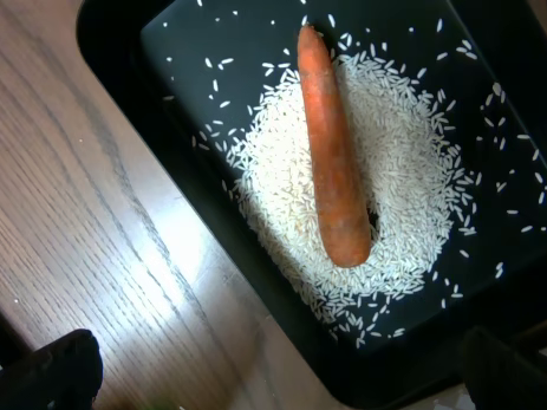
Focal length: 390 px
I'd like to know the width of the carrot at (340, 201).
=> 22 millimeters.
